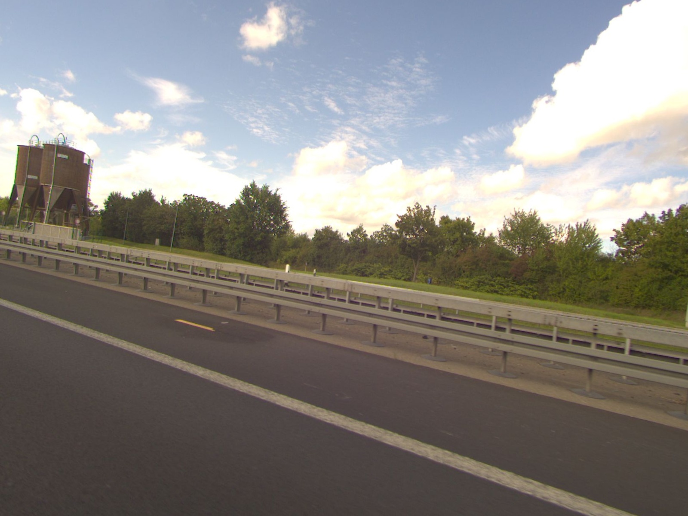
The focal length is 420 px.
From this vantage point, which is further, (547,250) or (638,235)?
(547,250)

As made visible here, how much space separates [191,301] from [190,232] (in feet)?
225

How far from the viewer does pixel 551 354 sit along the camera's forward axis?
6761 mm

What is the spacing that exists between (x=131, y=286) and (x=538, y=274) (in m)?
46.8

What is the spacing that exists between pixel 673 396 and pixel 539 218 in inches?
2124

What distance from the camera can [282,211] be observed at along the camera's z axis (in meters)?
64.6

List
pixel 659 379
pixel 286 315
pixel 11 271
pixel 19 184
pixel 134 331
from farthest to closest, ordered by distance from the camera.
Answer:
pixel 19 184, pixel 11 271, pixel 286 315, pixel 134 331, pixel 659 379

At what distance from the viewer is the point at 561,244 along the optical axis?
1995 inches

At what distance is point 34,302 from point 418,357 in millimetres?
7811

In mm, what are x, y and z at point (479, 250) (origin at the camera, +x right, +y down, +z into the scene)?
(18550, -998, 57881)

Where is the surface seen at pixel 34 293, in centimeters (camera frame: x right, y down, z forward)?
(-706, 78, 982)

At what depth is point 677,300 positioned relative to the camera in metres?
39.5

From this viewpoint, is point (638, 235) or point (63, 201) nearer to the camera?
point (638, 235)

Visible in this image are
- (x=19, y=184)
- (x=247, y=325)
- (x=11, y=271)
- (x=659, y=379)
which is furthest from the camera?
(x=19, y=184)

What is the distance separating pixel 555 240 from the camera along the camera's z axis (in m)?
51.1

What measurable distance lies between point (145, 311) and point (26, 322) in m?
2.80

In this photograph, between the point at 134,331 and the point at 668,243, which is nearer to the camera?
the point at 134,331

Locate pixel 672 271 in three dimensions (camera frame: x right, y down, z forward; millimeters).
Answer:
(33288, 1292, 42224)

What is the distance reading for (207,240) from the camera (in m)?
71.1

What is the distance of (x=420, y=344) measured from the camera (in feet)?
32.2

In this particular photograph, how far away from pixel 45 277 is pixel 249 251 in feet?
166

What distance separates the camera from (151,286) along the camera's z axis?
15.1m

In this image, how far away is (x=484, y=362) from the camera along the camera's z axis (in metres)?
8.44
